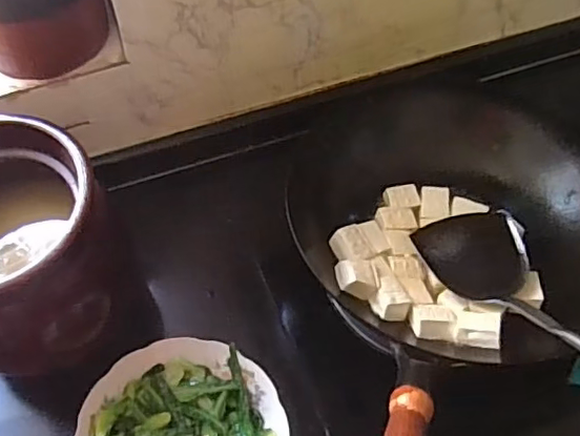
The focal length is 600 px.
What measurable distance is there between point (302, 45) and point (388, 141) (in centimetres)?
18.5

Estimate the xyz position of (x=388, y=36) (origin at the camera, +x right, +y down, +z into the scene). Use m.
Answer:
(0.122, -0.232, 0.796)

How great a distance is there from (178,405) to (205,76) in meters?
0.375

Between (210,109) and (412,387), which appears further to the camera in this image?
(210,109)

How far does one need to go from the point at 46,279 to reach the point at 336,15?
0.446 metres

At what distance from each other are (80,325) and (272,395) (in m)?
0.203

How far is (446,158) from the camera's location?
652 mm

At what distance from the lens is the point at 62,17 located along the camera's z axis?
0.579 metres

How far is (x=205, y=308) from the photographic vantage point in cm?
104.5

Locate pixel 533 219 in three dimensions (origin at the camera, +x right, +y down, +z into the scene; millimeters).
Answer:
(255, 2, 672)

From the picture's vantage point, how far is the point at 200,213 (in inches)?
40.66

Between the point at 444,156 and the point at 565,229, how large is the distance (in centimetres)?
14.8

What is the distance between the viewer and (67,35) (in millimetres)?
599

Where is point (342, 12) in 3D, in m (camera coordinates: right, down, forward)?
(0.058, -0.240, 0.722)

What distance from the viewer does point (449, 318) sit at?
579mm

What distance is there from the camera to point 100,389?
58.3 centimetres

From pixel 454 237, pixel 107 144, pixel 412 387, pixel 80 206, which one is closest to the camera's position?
pixel 412 387

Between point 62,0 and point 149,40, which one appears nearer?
point 62,0

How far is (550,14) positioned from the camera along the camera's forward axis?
2.932 feet

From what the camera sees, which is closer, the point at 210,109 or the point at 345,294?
the point at 345,294

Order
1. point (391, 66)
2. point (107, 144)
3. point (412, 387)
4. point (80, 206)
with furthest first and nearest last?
point (391, 66)
point (107, 144)
point (80, 206)
point (412, 387)

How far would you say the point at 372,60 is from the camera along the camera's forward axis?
0.819 meters

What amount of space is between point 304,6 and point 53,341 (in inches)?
17.86
